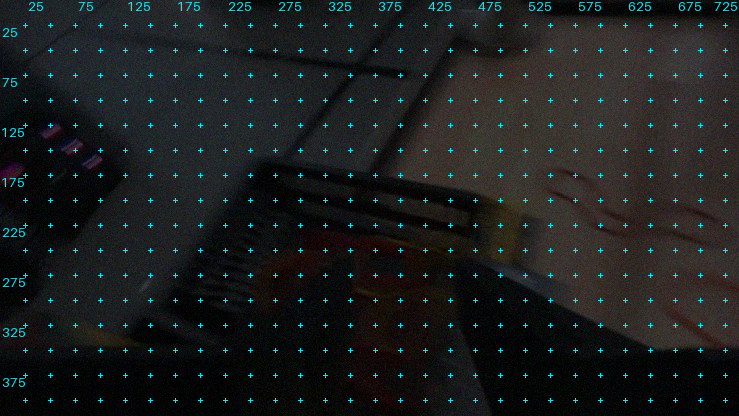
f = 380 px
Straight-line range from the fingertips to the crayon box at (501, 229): 260 mm.
